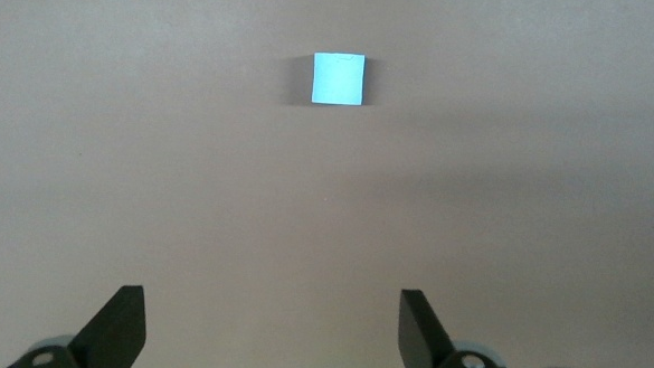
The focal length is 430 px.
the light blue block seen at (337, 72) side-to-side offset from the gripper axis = 5 cm right
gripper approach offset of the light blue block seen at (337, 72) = 36 cm
